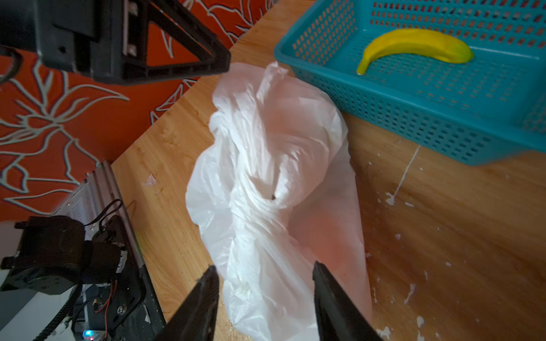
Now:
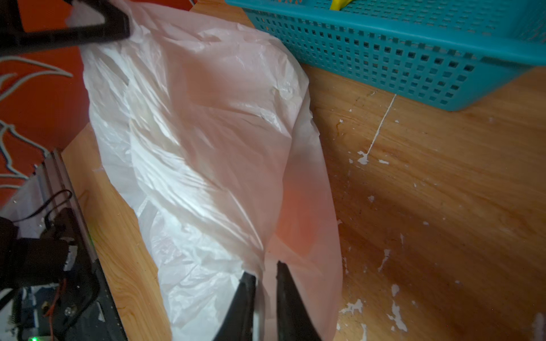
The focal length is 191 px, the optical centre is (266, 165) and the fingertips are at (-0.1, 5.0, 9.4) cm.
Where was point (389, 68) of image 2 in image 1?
[416, 127]
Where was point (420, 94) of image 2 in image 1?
[443, 149]
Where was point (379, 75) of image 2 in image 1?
[406, 129]
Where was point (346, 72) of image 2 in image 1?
[375, 122]
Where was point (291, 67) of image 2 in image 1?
[338, 118]
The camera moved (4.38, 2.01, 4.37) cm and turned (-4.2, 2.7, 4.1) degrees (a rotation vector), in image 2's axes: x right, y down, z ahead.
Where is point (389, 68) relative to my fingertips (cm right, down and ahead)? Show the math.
In image 1: (416, 127)
Lens distortion: small, but non-square pixels can throw off triangulation
Depth ≈ 20.2 cm
Right of the camera ≈ 13.0 cm
Down from the camera ≈ -9.6 cm
Offset = (right, down, depth) − fingertips = (13.0, -9.6, 20.2) − (-0.1, 5.0, 9.4) = (13.1, -14.6, 10.8) cm
Between the fingers? no
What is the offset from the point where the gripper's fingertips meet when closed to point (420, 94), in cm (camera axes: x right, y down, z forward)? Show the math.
In image 1: (443, 149)
Lens distortion: small, but non-square pixels can throw off triangulation
Depth ≈ 21.3 cm
Right of the camera ≈ 17.2 cm
Down from the camera ≈ -7.4 cm
Offset = (right, down, depth) − fingertips = (17.2, -7.4, 21.3) − (-0.1, 5.0, 9.4) = (17.3, -12.4, 11.9) cm
Between the fingers? no
